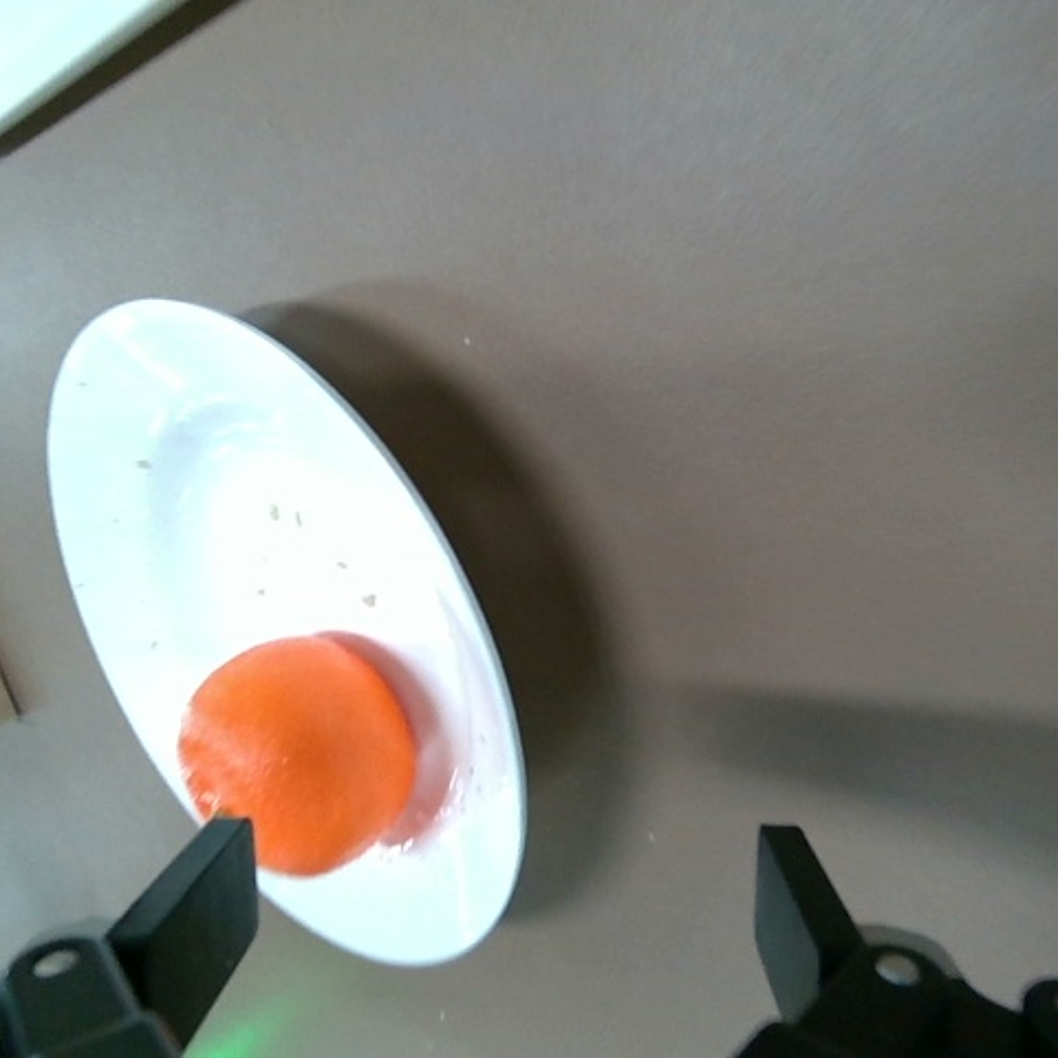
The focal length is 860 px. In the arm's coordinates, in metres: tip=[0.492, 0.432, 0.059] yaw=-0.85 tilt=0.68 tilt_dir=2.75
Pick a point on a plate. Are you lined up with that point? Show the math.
Plate: pixel (234, 512)
Going straight down, the gripper lands at: (674, 690)
Error right in the image ≈ -0.171 m
Error up in the image ≈ 0.012 m
Image right, in the arm's axes = (cos(yaw), sin(yaw)) = (cos(-0.85), sin(-0.85)) = (0.660, -0.751)
Image up, in the arm's axes = (-sin(yaw), cos(yaw)) = (0.751, 0.660)
Move = error right × image right + error up × image up = -0.171 × (0.660, -0.751) + 0.012 × (0.751, 0.660) = (-0.104, 0.136) m
New position = tip + move = (0.492, 0.432) + (-0.104, 0.136) = (0.388, 0.568) m
Distance to move = √((-0.104)² + 0.136²) = 0.171 m
Lined up (within 0.02 m)? 0.171 ≥ 0.02, so no
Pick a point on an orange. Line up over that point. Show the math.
Orange: pixel (296, 743)
Going straight down, the gripper lands at: (674, 690)
Error right in the image ≈ -0.100 m
Error up in the image ≈ -0.033 m
Image right, in the arm's axes = (cos(yaw), sin(yaw)) = (cos(-0.85), sin(-0.85)) = (0.660, -0.751)
Image up, in the arm's axes = (-sin(yaw), cos(yaw)) = (0.751, 0.660)
Move = error right × image right + error up × image up = -0.100 × (0.660, -0.751) + (-0.033) × (0.751, 0.660) = (-0.091, 0.053) m
New position = tip + move = (0.492, 0.432) + (-0.091, 0.053) = (0.401, 0.485) m
Distance to move = √((-0.091)² + 0.053²) = 0.105 m
Lined up before the move (within 0.02 m)? 0.105 ≥ 0.02, so no
